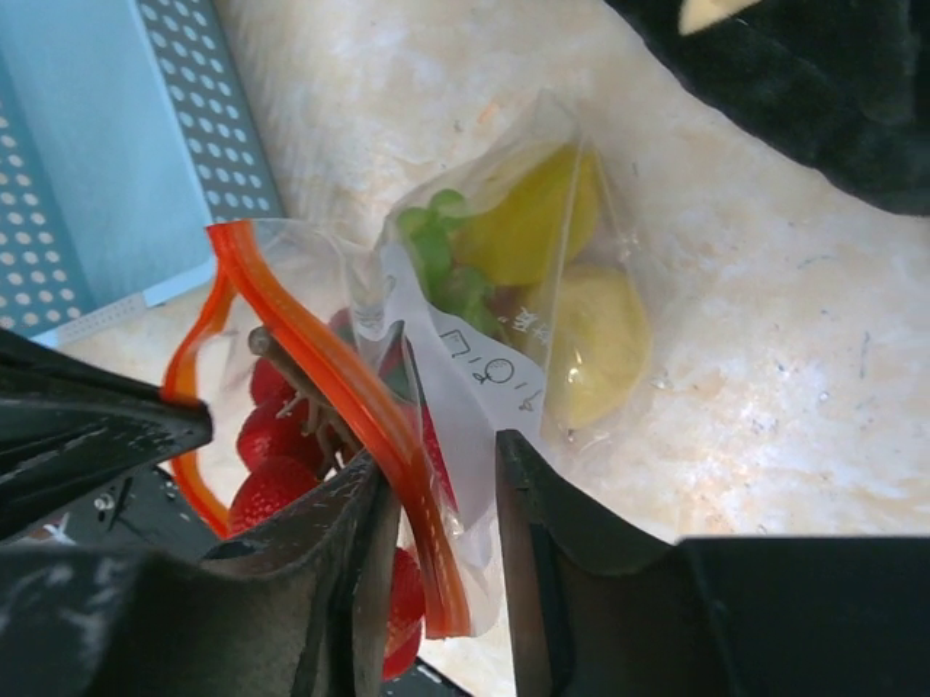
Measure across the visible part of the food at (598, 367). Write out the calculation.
Physical size ≈ 8.3 cm
Edges: (593, 421), (608, 269)
Size in pixels = sqrt((608 - 593)^2 + (421 - 269)^2) = 153 px
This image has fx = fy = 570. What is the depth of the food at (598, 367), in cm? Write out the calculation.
Depth = focal length * physical size / size in pixels = 570 * 8.3 / 153 = 30.9 cm
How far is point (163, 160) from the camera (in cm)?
40.1
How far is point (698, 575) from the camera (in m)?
0.03
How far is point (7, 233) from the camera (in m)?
0.40
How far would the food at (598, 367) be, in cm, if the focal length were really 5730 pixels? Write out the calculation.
Depth = focal length * physical size / size in pixels = 5730 * 8.3 / 153 = 310.8 cm
